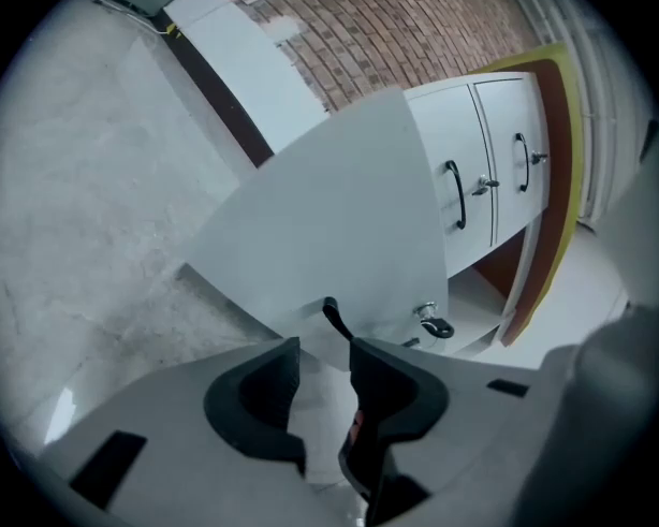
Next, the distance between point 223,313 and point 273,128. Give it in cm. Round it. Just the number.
67
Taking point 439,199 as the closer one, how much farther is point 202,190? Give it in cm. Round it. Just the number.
4
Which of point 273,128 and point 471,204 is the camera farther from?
point 273,128
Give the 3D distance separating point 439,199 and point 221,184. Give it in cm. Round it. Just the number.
45
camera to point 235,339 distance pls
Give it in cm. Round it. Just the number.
19
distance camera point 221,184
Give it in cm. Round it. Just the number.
32
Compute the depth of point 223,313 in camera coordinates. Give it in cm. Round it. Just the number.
19
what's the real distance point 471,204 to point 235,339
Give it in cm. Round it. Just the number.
42
